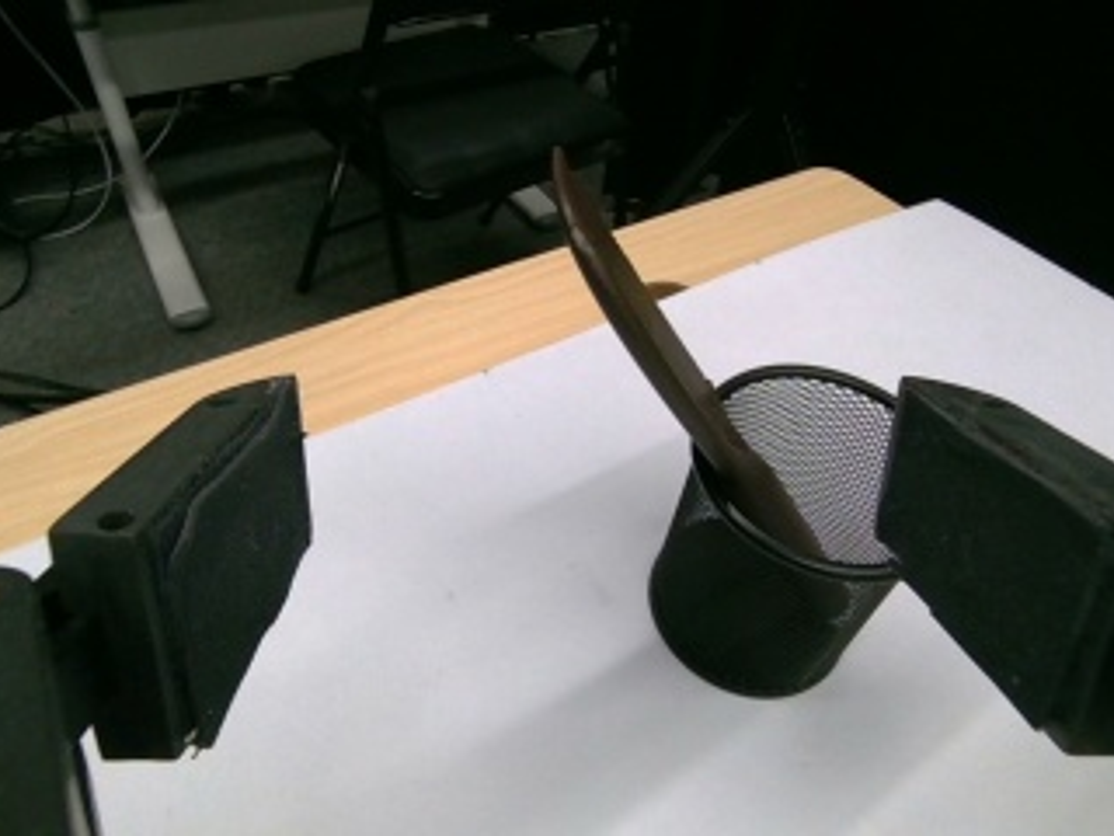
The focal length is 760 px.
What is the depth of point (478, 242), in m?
1.57
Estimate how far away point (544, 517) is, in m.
0.35
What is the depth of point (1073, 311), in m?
0.48
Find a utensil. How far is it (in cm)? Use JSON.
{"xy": [760, 496], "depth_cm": 24.4}
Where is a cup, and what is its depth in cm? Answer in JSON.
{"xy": [764, 607], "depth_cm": 25.2}
